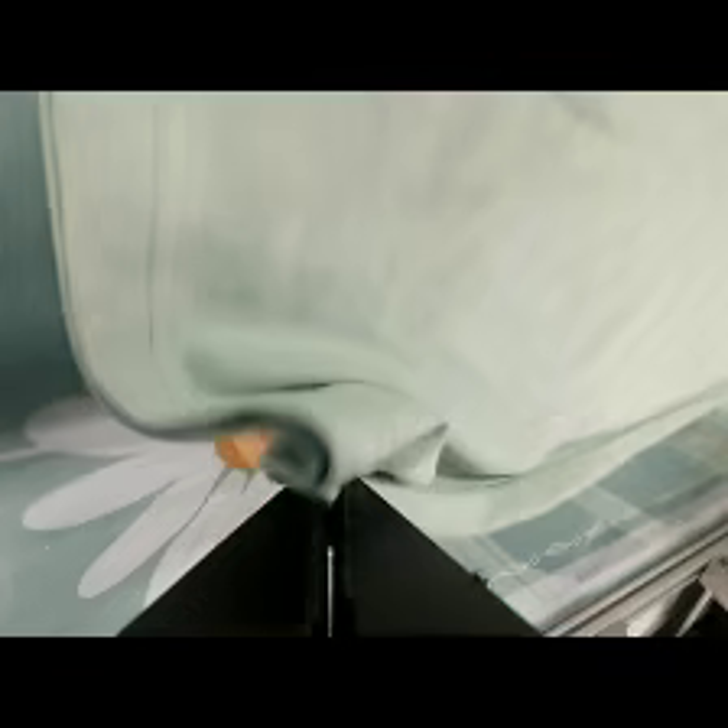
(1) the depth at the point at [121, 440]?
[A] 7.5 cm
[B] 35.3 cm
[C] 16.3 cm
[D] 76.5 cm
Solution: [C]
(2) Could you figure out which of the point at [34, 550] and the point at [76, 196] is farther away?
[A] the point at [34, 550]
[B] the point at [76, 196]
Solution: [A]
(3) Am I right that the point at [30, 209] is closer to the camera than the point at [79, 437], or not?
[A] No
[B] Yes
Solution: [B]
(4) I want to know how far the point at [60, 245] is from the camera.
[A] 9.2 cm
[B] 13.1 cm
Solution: [B]
